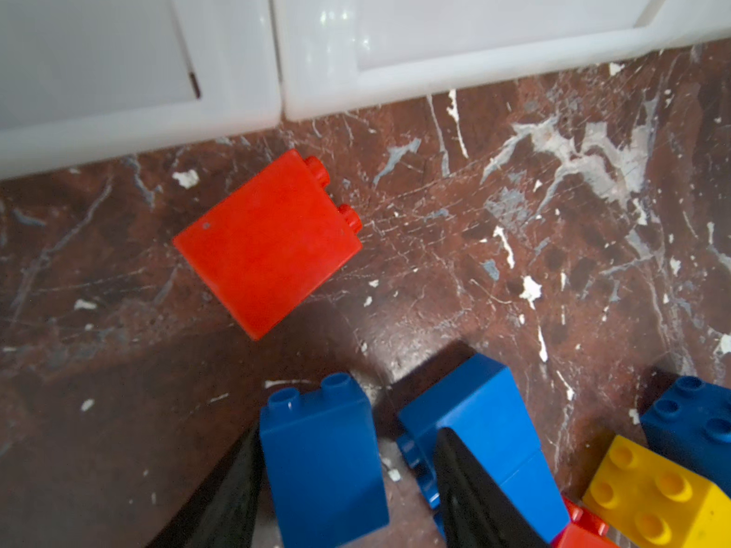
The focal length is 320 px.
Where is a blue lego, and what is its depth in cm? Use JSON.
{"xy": [317, 428], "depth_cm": 8.4}
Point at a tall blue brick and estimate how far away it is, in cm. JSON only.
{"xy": [475, 401], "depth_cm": 10.1}
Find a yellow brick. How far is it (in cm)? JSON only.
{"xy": [663, 506], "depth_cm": 11.4}
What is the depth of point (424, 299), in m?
0.11
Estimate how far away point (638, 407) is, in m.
0.14
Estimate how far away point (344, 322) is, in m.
0.10
